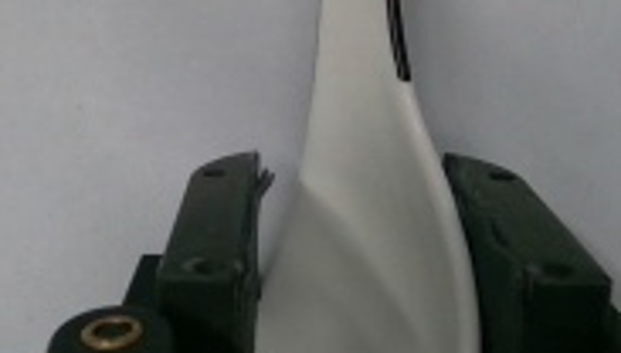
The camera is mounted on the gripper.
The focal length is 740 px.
Estimate the distance between the camera and point (167, 93). Tell me briefly.
Close to 119 millimetres.
How far away from the viewer does point (615, 246) sit? Tell me briefly.
Point (615, 246) sits about 111 millimetres away.
What distance separates point (351, 89) from the camera? Tell me briefly.
It's 96 millimetres away.
